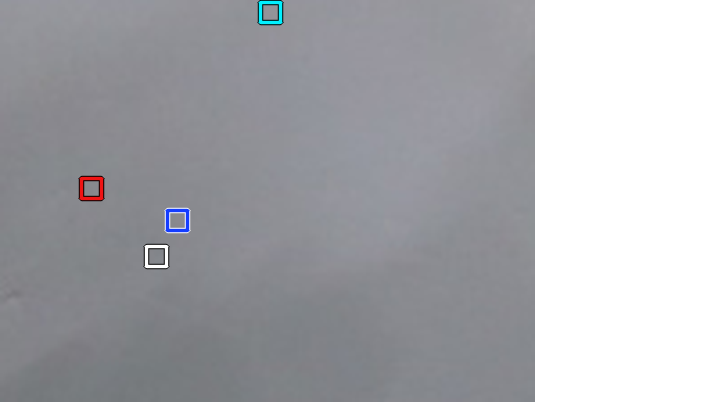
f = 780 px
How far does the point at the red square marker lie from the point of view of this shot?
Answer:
approx. 14.2 cm
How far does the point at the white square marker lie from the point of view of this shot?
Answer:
approx. 13.7 cm
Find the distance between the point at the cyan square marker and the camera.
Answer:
approx. 16.4 cm
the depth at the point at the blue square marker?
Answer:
approx. 14.0 cm
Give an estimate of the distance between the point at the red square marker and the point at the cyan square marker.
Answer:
approx. 5.5 cm
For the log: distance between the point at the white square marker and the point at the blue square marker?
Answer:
approx. 0.8 cm
